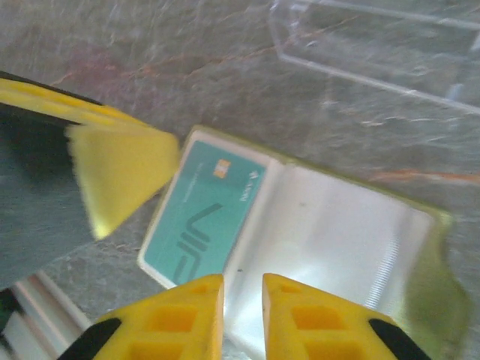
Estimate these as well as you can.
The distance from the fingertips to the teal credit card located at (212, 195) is 9.0 cm.
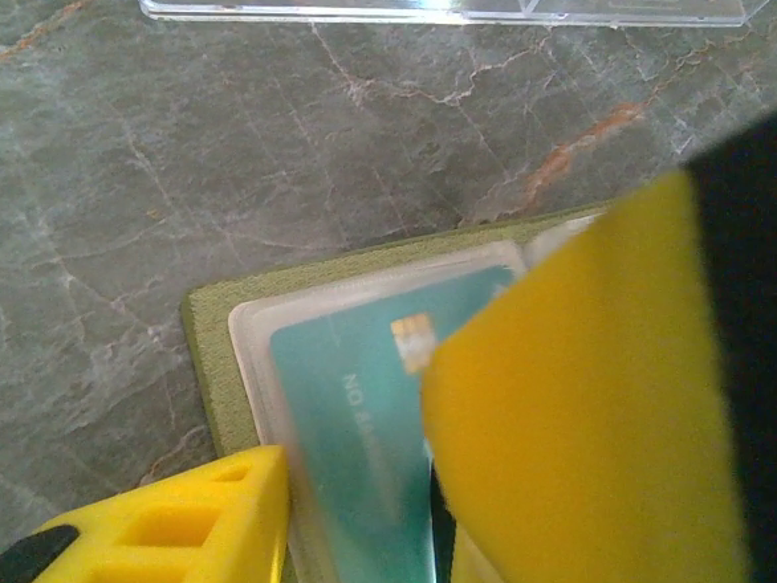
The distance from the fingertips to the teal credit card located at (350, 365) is 2.2 cm.
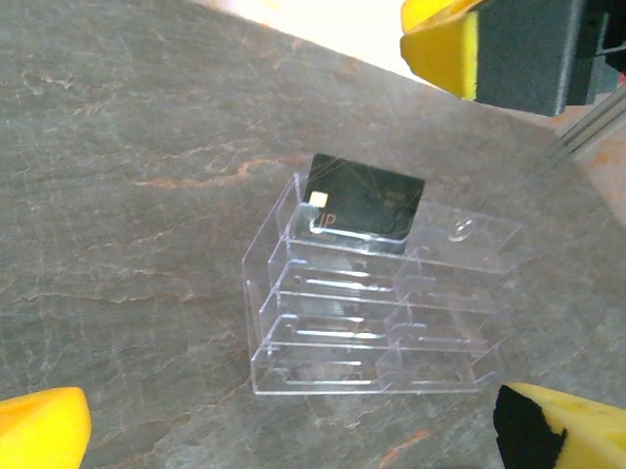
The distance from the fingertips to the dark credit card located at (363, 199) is 19.0 cm.
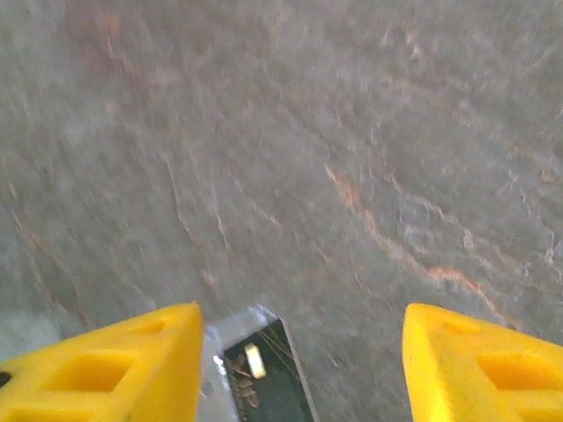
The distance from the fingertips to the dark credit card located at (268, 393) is 9.4 cm.
